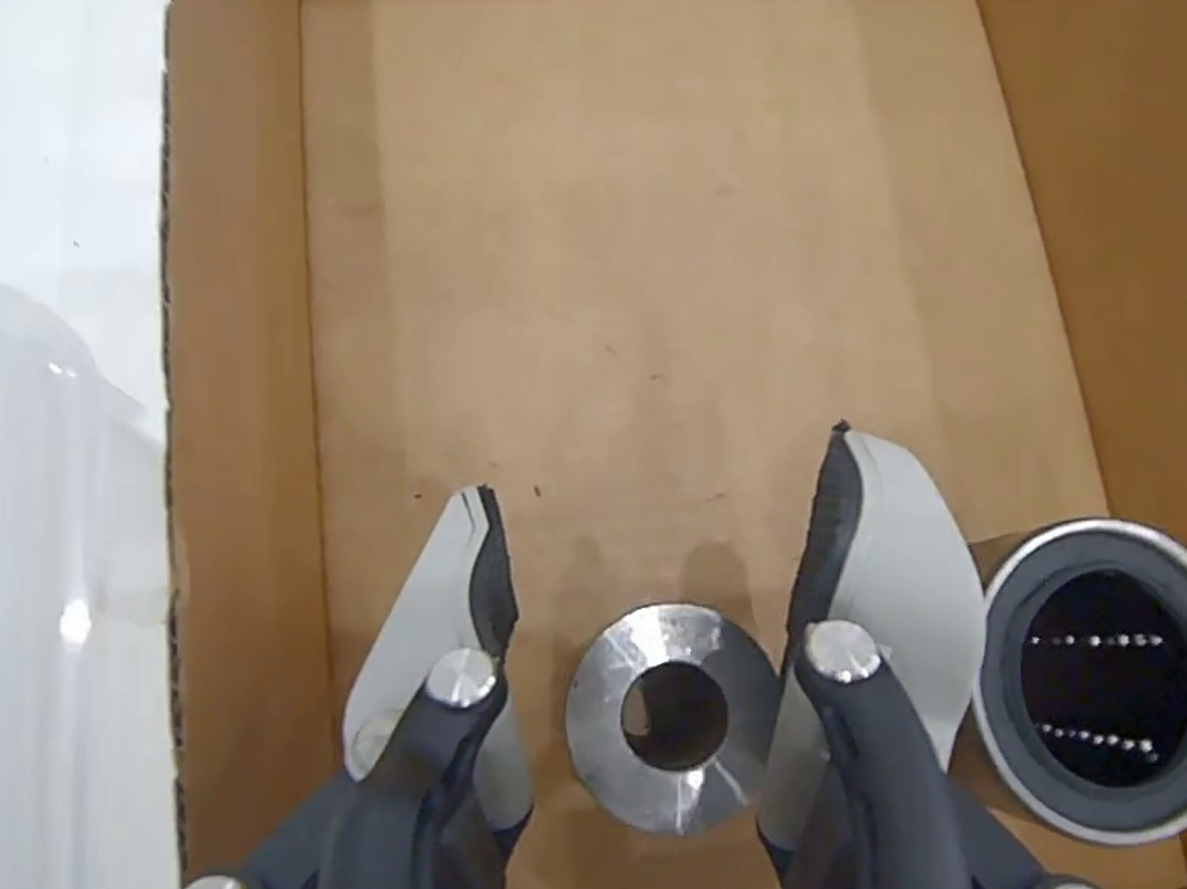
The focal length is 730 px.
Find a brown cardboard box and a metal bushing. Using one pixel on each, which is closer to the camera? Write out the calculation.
Brown cardboard box: at (570, 193), depth ≈ 19.4 cm
Metal bushing: at (1112, 697), depth ≈ 12.7 cm
Depths: 12.7 < 19.4
Closer: metal bushing
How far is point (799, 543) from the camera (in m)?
0.18
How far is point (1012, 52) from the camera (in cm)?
21.2
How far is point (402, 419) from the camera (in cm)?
17.7
